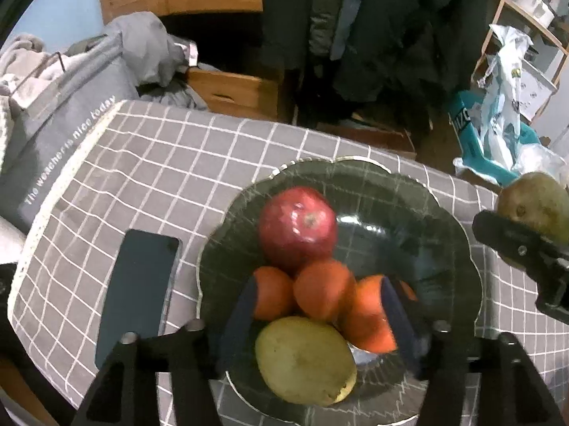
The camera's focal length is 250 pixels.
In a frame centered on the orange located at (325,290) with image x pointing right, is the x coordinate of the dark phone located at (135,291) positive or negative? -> Negative
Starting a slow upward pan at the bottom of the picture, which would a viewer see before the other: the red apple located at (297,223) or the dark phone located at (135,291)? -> The dark phone
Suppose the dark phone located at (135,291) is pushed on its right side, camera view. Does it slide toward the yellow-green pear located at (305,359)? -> No
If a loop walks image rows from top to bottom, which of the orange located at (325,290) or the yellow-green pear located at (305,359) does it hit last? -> The yellow-green pear
